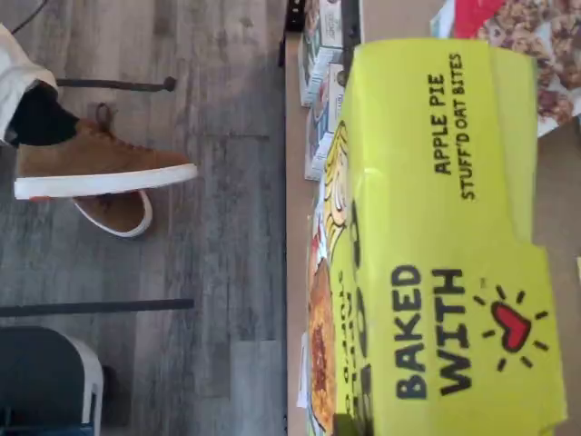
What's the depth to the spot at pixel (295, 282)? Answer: around 99.3 cm
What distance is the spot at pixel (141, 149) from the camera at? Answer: around 96.4 cm
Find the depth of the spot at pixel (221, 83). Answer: around 117.8 cm
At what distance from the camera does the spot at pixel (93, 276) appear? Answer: around 102.7 cm
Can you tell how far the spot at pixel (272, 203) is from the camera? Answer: around 110.8 cm
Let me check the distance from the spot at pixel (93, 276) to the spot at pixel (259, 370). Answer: around 35.5 cm
